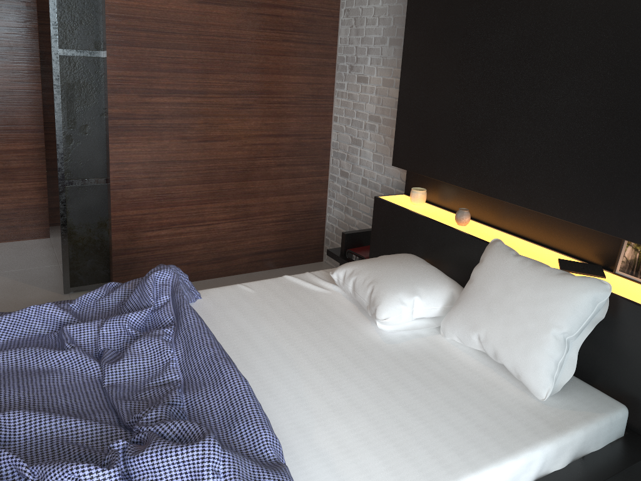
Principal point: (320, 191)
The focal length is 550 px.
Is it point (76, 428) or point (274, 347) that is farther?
point (274, 347)

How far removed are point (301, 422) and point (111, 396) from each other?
555mm

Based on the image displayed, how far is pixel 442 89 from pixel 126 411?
6.52ft

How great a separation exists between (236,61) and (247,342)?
6.46 ft

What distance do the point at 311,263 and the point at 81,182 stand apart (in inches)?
67.1

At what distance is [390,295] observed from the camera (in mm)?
2236

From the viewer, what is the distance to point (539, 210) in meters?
2.28

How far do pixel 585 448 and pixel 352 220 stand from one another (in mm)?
2231

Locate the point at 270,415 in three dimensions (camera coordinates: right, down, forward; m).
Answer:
(-0.15, 0.68, 1.68)

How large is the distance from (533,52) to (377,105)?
132 cm

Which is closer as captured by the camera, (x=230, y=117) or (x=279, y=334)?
(x=279, y=334)

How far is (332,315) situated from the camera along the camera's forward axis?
7.74 ft

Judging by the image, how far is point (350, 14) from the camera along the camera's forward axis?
3.66m

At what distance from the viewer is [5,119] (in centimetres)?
397

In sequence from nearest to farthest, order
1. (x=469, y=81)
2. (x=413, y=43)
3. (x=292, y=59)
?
(x=469, y=81), (x=413, y=43), (x=292, y=59)

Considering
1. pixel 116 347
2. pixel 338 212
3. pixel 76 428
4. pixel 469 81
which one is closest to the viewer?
pixel 76 428

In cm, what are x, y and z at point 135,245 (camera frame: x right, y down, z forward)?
(-114, 34, 341)

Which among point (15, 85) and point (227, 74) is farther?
point (15, 85)

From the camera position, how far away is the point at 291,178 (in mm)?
3871

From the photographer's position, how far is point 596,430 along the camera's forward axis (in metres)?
1.75

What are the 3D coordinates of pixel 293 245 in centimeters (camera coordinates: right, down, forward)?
(-20, 39, 401)

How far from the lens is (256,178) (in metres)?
3.73

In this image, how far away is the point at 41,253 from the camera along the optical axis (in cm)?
399
